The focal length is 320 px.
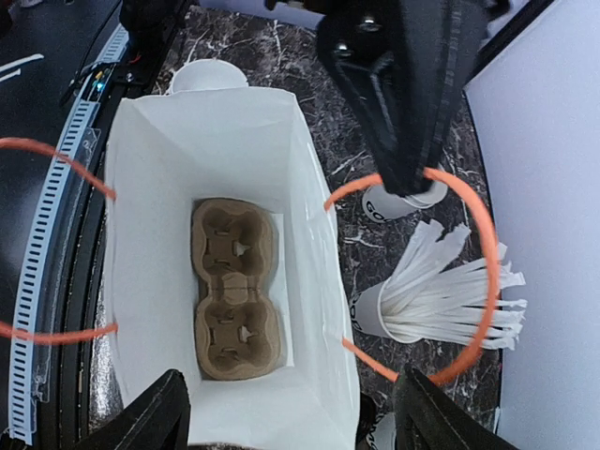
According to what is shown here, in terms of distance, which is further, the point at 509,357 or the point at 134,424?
the point at 509,357

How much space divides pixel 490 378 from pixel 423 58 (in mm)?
637

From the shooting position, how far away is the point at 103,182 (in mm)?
408

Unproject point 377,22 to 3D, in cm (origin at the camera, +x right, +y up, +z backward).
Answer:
(3.0, 7.1, -9.3)

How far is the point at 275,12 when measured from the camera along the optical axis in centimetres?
63.9

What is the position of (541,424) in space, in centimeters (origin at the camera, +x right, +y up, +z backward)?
(46.3, -36.7, -38.9)

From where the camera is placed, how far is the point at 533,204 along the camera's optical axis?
0.520 metres

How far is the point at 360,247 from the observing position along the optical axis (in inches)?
19.39

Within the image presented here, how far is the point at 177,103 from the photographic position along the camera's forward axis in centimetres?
18.4

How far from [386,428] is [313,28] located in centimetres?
78.7

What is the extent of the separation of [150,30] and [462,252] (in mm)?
684

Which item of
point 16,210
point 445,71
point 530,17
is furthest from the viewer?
point 530,17

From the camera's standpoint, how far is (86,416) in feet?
1.016

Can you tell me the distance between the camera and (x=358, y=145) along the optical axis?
55.2cm

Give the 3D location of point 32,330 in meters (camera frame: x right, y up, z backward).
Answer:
(-0.347, -0.140, -0.318)

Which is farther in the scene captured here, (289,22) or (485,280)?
(289,22)

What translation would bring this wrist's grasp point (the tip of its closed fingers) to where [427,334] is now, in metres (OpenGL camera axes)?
(0.161, -0.076, -0.248)

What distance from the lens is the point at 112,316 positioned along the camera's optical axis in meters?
0.153

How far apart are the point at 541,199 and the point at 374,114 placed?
603 millimetres

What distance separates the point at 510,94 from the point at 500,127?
8.9cm

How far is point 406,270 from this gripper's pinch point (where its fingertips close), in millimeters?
251

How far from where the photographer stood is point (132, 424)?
61 millimetres

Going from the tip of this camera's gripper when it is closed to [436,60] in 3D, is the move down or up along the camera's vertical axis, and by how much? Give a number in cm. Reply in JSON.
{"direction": "up", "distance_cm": 10.5}

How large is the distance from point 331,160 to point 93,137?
388 millimetres

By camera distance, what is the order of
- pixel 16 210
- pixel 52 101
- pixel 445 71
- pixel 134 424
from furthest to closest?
pixel 52 101, pixel 16 210, pixel 445 71, pixel 134 424

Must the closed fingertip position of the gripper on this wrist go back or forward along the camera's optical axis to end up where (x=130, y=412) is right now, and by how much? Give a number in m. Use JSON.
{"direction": "back", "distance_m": 0.029}

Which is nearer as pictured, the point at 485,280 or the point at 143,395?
the point at 143,395
